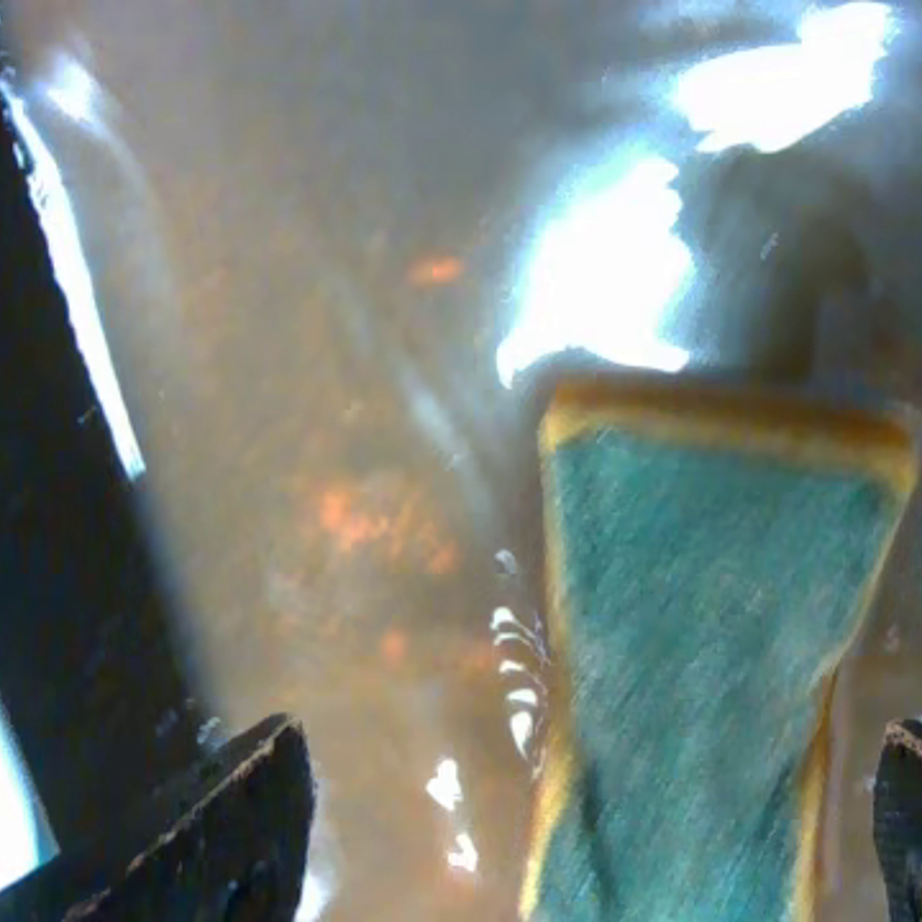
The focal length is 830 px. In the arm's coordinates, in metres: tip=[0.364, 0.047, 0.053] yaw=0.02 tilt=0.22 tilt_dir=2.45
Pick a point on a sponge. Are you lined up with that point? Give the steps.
Sponge: pixel (736, 598)
Where the gripper would land: (643, 562)
Offset right in the image ~ 0.017 m
Offset up in the image ~ 0.002 m
Image right, in the arm's axes = (cos(yaw), sin(yaw)) = (cos(0.02), sin(0.02)) = (1.000, 0.020)
Image up, in the arm's axes = (-sin(yaw), cos(yaw)) = (-0.020, 1.000)
Move = offset right * image right + offset up * image up = 0.017 * (1.000, 0.020) + 0.002 * (-0.020, 1.000) = (0.017, 0.002) m
Goal = tip + move = (0.364, 0.047) + (0.017, 0.002) = (0.381, 0.049) m
Distance to move = sqrt(0.017**2 + 0.002**2) = 0.017 m
Lined up (within 0.02 m)? 0.017 < 0.02, so yes
